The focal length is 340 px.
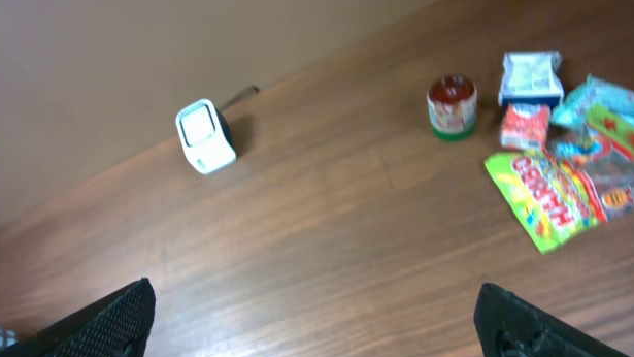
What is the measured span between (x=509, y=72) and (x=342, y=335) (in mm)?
463

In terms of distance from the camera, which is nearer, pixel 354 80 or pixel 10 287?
pixel 354 80

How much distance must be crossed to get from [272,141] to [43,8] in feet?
1.43

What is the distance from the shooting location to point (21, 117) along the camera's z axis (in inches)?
26.44

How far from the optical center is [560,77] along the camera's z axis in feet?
1.72

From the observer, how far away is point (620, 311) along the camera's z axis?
14.11 inches

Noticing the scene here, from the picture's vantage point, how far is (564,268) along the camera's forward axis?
395 mm

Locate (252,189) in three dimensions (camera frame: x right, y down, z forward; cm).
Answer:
(-12.3, 2.0, 63.4)

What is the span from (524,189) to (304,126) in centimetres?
39.3

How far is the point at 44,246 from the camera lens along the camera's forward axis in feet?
2.53

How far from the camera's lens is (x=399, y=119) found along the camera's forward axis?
59.3 centimetres

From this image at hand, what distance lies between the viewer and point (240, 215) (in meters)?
0.61

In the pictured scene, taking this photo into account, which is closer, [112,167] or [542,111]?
[542,111]

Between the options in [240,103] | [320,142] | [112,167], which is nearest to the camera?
[320,142]

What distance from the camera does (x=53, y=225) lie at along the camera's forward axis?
2.629ft

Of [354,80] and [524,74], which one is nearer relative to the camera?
[524,74]

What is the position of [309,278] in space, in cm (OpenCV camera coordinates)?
(-1.1, 14.9, 50.2)

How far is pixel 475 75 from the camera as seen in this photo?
0.58m

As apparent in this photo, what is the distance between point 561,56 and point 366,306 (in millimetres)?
509

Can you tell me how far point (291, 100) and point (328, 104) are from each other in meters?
0.09

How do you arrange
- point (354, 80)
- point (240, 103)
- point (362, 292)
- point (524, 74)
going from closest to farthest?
point (362, 292) → point (524, 74) → point (354, 80) → point (240, 103)

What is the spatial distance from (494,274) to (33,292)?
884 mm

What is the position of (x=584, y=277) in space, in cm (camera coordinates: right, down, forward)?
(30.7, 11.3, 38.4)
